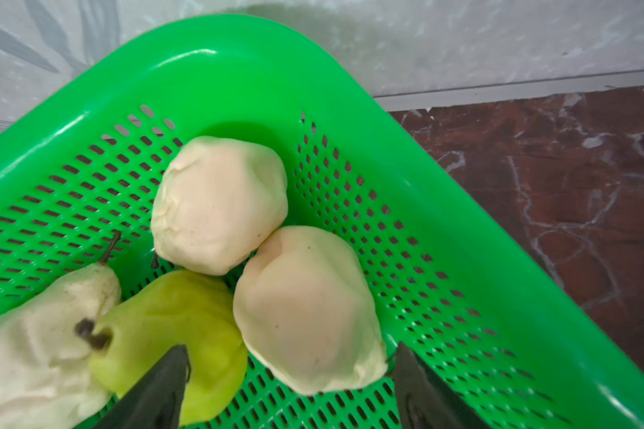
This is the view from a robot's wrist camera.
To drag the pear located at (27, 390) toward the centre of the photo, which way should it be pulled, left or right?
right
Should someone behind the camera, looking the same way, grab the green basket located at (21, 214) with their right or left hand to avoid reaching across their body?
left
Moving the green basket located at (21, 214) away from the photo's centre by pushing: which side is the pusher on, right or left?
right
